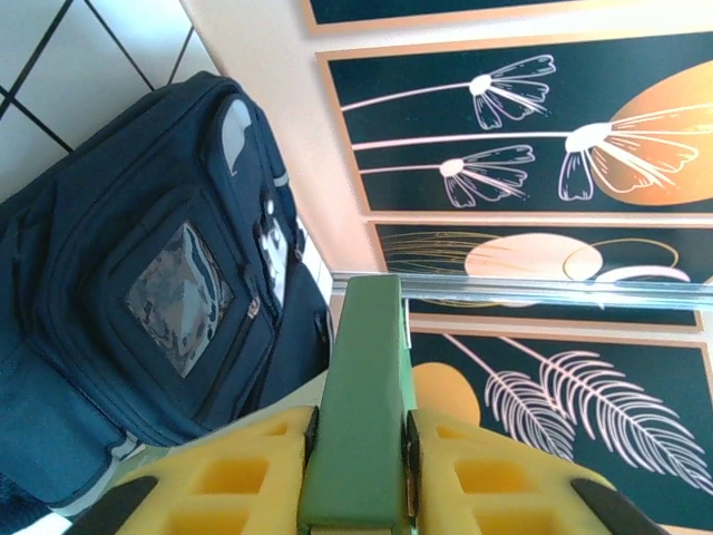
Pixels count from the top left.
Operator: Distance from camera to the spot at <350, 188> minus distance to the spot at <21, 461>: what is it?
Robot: 0.482 m, approximately.
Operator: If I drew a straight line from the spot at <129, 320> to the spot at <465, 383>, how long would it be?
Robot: Estimated: 0.762 m.
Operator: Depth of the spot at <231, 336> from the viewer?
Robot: Depth: 0.333 m.
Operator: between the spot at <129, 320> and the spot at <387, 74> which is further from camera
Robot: Looks like the spot at <387, 74>.
